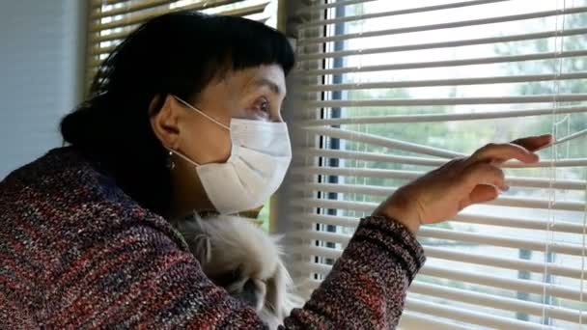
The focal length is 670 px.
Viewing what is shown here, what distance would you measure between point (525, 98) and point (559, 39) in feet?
0.32

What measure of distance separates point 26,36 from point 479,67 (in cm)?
126

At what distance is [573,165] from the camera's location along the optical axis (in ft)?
3.13

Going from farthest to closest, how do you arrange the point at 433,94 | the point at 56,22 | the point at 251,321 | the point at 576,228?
1. the point at 56,22
2. the point at 433,94
3. the point at 576,228
4. the point at 251,321

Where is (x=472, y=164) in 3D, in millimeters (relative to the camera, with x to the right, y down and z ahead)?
(217, -1, 807)

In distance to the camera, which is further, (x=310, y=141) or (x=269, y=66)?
(x=310, y=141)

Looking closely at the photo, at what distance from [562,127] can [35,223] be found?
739 millimetres

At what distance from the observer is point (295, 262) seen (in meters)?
1.34

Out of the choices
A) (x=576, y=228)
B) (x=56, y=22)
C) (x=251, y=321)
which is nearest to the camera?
(x=251, y=321)

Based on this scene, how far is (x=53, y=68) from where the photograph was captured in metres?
1.88

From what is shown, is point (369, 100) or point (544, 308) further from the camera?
point (369, 100)

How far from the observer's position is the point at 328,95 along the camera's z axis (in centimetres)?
133

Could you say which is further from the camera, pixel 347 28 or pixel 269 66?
pixel 347 28

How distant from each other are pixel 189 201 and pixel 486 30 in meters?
0.56

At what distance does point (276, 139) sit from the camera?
3.44ft

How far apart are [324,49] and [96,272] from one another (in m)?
0.75

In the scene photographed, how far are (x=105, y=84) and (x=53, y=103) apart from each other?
2.95 ft

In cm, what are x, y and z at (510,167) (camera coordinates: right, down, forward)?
(33, 0, 103)

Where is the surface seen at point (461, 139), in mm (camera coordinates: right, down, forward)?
(281, -43, 1110)

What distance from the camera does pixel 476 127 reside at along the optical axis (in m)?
1.09

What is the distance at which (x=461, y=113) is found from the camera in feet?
3.56

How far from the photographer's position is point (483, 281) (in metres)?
1.05

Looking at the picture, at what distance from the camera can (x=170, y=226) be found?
0.79m
